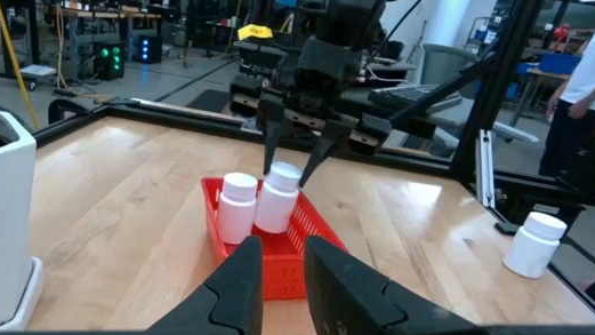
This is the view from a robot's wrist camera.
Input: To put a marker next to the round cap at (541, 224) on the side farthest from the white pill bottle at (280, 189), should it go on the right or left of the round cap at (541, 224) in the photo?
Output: Right
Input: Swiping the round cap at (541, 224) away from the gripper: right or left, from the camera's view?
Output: Right
